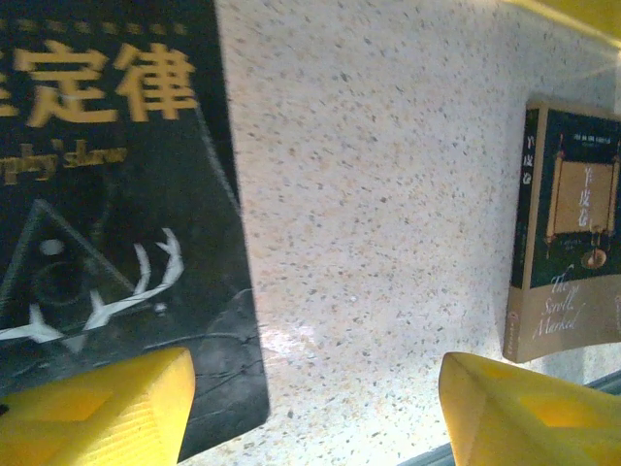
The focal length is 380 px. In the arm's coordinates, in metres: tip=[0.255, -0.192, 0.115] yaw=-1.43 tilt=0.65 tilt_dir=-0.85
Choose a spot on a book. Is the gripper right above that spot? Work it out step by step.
Book: at (564, 306)
Where the gripper would land: (211, 288)
Error right in the image ≈ 0.306 m
Error up in the image ≈ -0.060 m
Image right, in the arm's axes = (cos(yaw), sin(yaw)) = (cos(-1.43), sin(-1.43)) = (0.140, -0.990)
Image up, in the arm's axes = (-sin(yaw), cos(yaw)) = (0.990, 0.140)
Move = error right * image right + error up * image up = 0.306 * (0.140, -0.990) + (-0.060) * (0.990, 0.140) = (-0.017, -0.311) m
Goal = tip + move = (0.255, -0.192) + (-0.017, -0.311) = (0.238, -0.503) m
Length of the move = sqrt((-0.017)^2 + (-0.311)^2) = 0.311 m
Lined up (within 0.02 m)? 0.311 >= 0.02, so no
